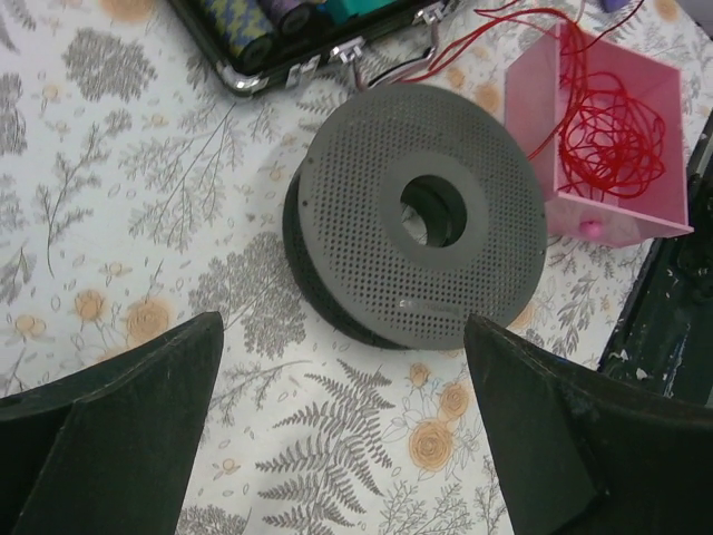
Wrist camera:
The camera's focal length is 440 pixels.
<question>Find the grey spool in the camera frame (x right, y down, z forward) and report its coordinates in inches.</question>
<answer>(2.0, -3.6, 12.6)</answer>
